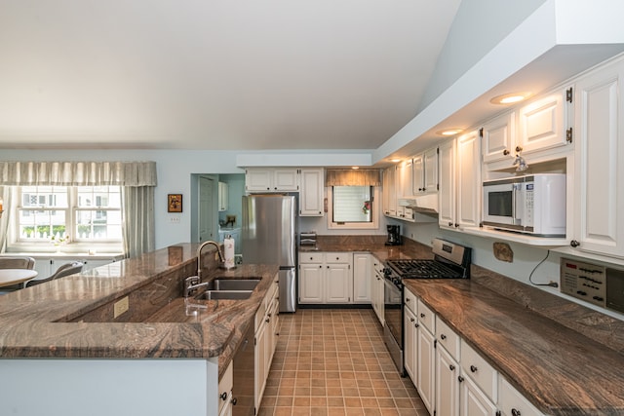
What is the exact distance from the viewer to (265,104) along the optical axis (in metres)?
3.79

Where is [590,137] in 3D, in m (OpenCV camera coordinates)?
(1.12, -0.28, 1.22)

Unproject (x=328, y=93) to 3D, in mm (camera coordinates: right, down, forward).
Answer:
(191, -1364, 3605)

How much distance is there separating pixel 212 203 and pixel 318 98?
127 inches

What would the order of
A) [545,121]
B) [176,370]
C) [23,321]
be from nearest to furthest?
[176,370]
[23,321]
[545,121]

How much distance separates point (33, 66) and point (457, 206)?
4422mm

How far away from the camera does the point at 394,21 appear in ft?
9.33

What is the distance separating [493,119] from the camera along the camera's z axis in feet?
6.16

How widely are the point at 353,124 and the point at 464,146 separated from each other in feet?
6.90

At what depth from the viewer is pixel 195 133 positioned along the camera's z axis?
4.39 m

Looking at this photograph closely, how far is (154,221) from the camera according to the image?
193 inches

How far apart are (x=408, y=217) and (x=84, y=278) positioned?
3070mm

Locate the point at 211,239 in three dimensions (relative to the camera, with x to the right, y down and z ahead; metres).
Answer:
(-1.97, 0.61, 5.95)

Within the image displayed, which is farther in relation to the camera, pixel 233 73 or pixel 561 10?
pixel 233 73

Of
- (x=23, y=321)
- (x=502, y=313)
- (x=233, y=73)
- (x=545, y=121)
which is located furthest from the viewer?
(x=233, y=73)

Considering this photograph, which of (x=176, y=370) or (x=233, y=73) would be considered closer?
(x=176, y=370)

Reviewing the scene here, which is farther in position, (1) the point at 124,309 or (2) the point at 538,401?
(1) the point at 124,309

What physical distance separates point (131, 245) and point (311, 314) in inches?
119

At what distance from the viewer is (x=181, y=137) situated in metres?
4.50

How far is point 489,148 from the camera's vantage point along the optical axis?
1926 millimetres

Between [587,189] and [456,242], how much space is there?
5.96ft

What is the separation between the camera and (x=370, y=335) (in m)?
3.50

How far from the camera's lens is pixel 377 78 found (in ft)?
11.2
